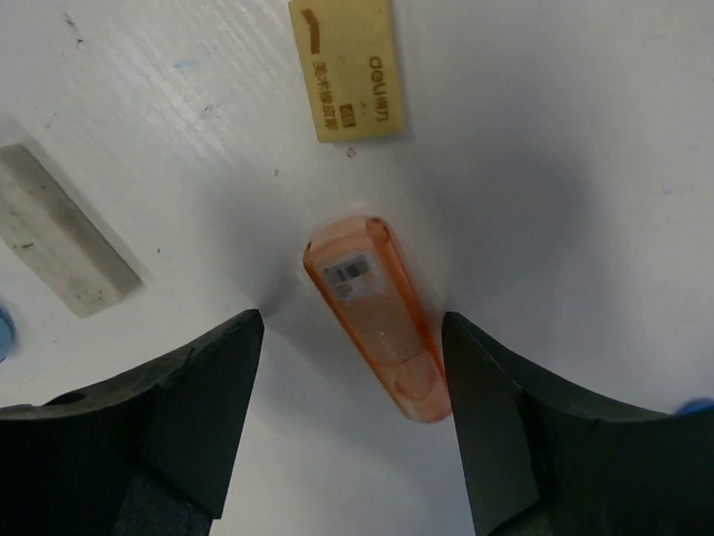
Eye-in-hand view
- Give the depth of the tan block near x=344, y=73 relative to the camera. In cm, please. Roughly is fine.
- ~10 cm
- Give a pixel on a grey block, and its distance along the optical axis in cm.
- x=61, y=257, 13 cm
